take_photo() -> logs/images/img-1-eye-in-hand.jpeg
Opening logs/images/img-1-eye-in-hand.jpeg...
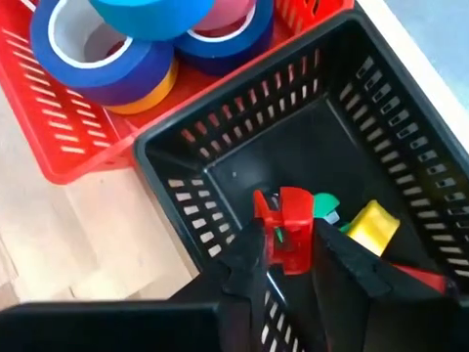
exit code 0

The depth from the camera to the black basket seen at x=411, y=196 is 6.1 in.
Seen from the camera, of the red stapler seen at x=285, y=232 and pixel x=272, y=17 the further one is pixel x=272, y=17.
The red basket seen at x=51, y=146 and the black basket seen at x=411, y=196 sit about 6.9 in from each other.
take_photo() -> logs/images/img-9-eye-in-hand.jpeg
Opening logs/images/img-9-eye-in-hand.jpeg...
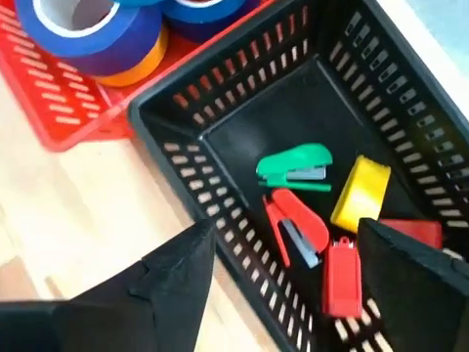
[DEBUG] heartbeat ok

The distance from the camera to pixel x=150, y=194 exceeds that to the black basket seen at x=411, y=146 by 1.8 in.
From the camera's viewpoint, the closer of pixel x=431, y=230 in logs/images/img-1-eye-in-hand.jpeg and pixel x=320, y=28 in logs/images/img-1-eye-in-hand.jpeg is pixel x=320, y=28 in logs/images/img-1-eye-in-hand.jpeg.
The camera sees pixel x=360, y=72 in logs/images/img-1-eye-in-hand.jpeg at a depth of 5.7 in.
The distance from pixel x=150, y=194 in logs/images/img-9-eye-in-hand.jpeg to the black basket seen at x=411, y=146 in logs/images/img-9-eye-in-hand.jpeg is 5.8 in.
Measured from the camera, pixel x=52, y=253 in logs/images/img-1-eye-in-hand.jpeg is 7.8 in away.
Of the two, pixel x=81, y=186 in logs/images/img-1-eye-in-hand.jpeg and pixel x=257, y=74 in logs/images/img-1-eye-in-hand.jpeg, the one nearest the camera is pixel x=257, y=74 in logs/images/img-1-eye-in-hand.jpeg.
